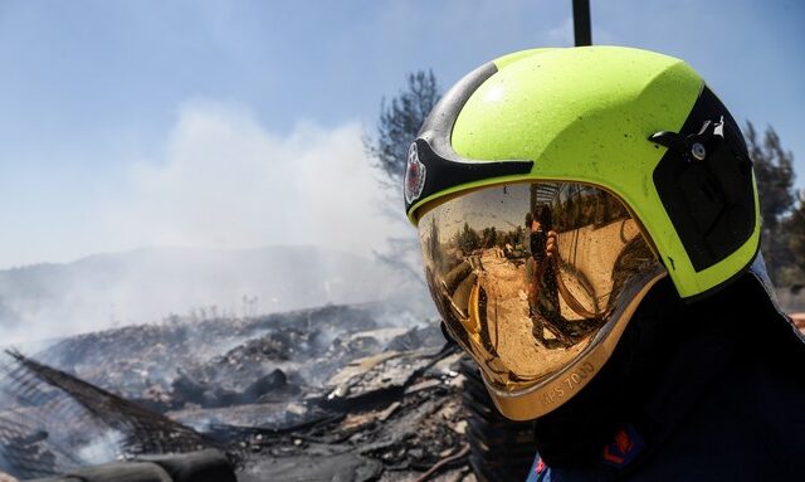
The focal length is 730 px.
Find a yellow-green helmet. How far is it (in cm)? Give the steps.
Location: (564, 157)
Edge pixels: (425, 263), (732, 120)
Size in the image = √((732 - 425)² + (263 - 120)²) = 339 px
Physical size ≈ 26.0 cm
Depth = focal length × physical size / size in the image = 730 × 26.0 / 339 = 56.0 cm
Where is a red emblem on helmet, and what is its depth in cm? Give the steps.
Location: (414, 175)
Edge pixels: (413, 201), (414, 142)
Size in the image = √((414 - 413)² + (201 - 142)²) = 59 px
Physical size ≈ 5.1 cm
Depth = focal length × physical size / size in the image = 730 × 5.1 / 59 = 63.1 cm
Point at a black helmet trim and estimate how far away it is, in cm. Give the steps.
Location: (707, 183)
Edge pixels: (703, 87), (713, 263)
Size in the image = √((713 - 703)² + (263 - 87)²) = 176 px
Physical size ≈ 13.2 cm
Depth = focal length × physical size / size in the image = 730 × 13.2 / 176 = 54.8 cm
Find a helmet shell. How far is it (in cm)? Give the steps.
Location: (601, 142)
Edge pixels: (483, 79), (757, 223)
Size in the image = √((757 - 483)² + (223 - 79)²) = 310 px
Physical size ≈ 23.8 cm
Depth = focal length × physical size / size in the image = 730 × 23.8 / 310 = 56.0 cm
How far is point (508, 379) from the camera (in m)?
0.606
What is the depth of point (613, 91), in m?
0.568
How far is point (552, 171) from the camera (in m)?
0.550
